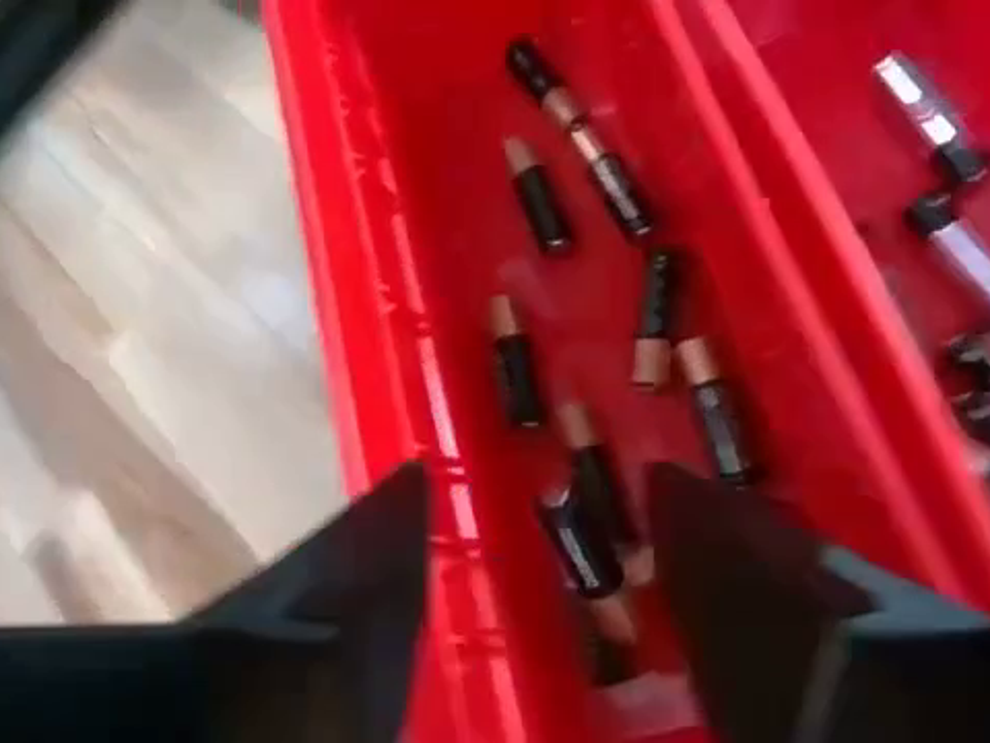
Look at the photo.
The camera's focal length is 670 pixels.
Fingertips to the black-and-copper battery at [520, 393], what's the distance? The gap is 12.4 centimetres.
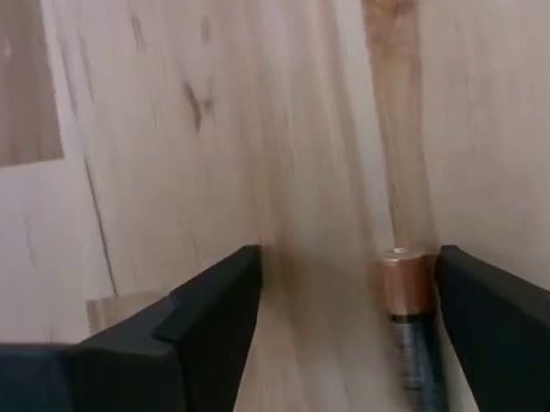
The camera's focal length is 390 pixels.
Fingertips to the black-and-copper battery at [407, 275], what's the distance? The gap is 1.5 centimetres.
